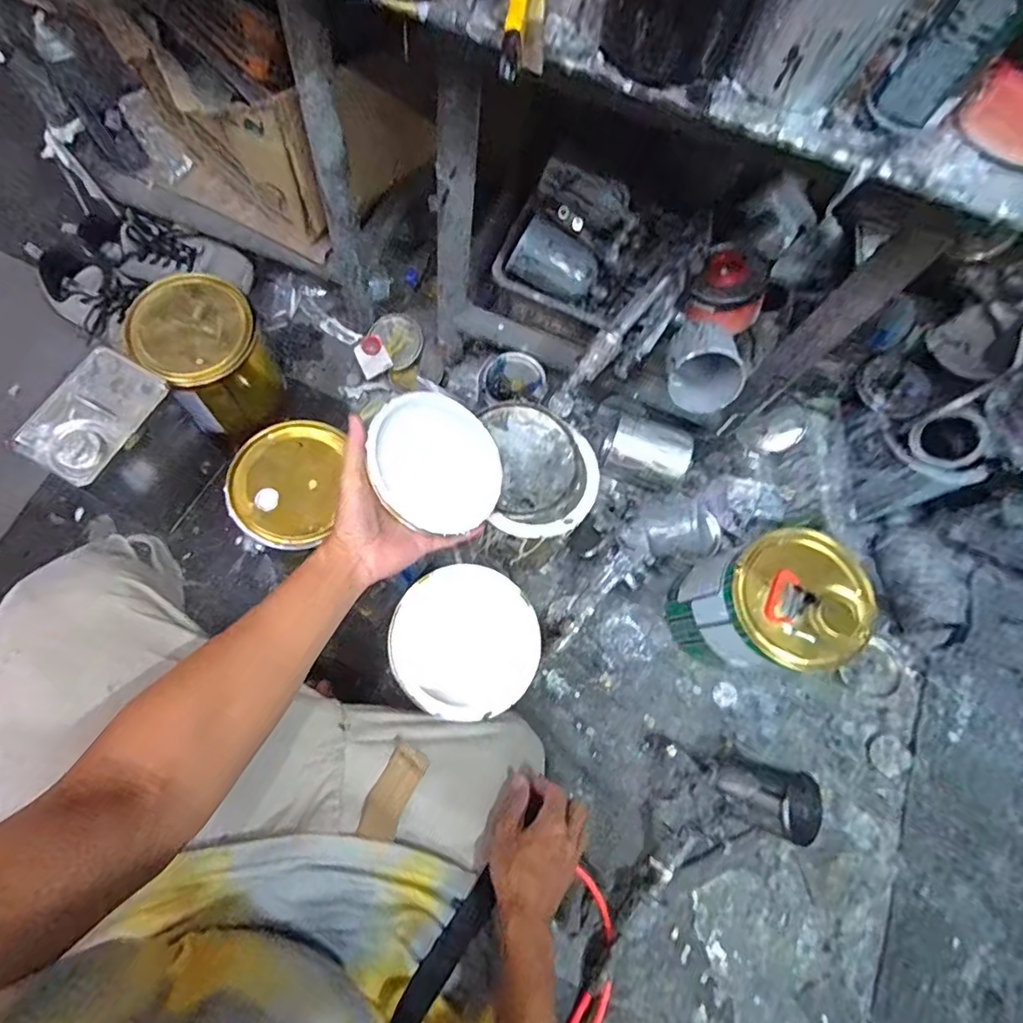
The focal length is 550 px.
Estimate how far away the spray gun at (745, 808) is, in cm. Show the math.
Edges: (645, 737), (815, 841)
Actual span ≈ 25.1 cm
Span in the image = sqrt((815 - 645)^2 + (841 - 737)^2) = 199 px
Depth = focal length * actual span / span in the image = 550 * 25.1 / 199 = 69.4 cm
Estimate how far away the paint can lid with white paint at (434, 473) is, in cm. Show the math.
Edges: (434, 391), (434, 535)
Actual span ≈ 14.9 cm
Span in the image = 535 - 391 = 144 px
Depth = focal length * actual span / span in the image = 550 * 14.9 / 144 = 56.9 cm
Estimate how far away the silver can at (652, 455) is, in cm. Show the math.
Edges: (605, 440), (690, 465)
Actual span ≈ 14.0 cm
Span in the image = sqrt((690 - 605)^2 + (465 - 440)^2) = 89 px
Depth = focal length * actual span / span in the image = 550 * 14.0 / 89 = 86.5 cm
